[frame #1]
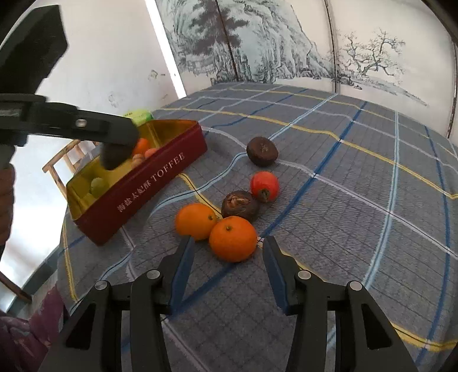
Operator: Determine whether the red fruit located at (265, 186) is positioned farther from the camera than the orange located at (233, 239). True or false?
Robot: true
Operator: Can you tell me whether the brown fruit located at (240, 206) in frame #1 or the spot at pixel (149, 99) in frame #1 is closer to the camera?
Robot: the brown fruit located at (240, 206) in frame #1
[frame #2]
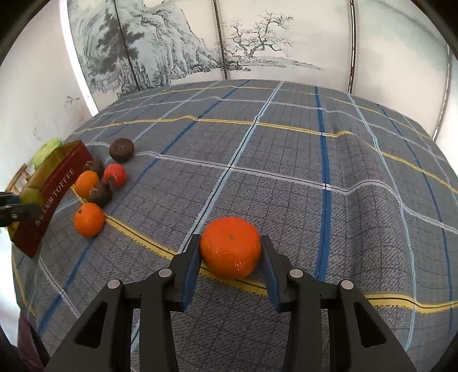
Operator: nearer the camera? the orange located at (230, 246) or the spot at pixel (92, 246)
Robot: the orange located at (230, 246)
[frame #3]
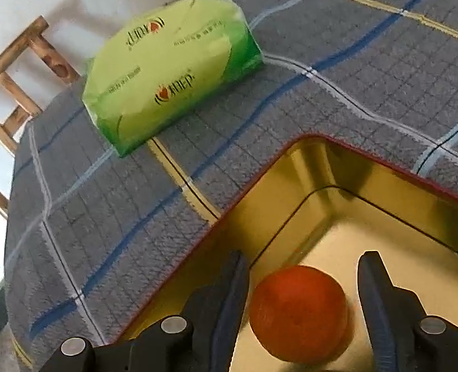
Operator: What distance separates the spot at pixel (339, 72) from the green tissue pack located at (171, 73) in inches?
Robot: 4.6 inches
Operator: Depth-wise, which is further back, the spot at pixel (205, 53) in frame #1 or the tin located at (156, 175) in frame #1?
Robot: the spot at pixel (205, 53) in frame #1
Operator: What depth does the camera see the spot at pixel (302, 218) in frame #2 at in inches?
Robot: 5.5 inches
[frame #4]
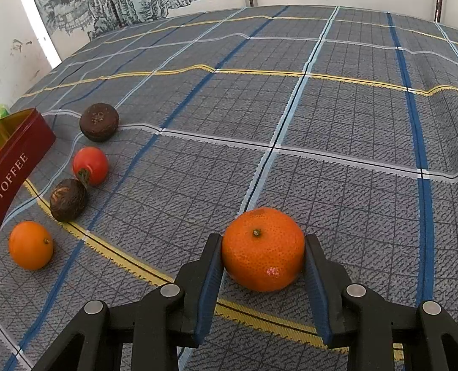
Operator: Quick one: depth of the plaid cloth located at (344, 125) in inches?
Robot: 7.0 inches
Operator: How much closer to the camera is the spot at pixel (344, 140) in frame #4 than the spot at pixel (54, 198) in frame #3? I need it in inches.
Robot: 4.5 inches
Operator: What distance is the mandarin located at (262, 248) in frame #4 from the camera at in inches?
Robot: 4.1 inches
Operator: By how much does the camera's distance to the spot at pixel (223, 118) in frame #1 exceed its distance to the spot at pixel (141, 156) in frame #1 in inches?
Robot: 3.9 inches
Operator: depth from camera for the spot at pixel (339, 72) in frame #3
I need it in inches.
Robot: 8.6 inches
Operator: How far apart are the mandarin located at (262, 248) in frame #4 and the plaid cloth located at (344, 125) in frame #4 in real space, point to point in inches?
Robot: 5.0 inches
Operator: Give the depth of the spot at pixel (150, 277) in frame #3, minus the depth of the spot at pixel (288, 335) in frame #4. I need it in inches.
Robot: 3.5 inches
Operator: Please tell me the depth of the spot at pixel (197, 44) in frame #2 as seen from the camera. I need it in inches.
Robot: 20.5 inches
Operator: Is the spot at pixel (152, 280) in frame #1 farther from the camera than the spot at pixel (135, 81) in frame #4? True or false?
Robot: false
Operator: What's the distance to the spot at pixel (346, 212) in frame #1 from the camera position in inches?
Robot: 6.1 inches
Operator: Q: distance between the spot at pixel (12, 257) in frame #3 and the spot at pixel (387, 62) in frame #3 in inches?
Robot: 13.9 inches
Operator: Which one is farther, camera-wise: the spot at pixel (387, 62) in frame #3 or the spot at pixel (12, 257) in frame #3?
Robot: the spot at pixel (12, 257) in frame #3
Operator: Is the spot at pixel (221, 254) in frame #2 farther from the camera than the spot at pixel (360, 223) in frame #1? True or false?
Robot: false
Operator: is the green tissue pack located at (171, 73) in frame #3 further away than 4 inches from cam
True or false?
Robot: true
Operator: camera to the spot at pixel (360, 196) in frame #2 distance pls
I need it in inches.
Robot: 5.1 inches
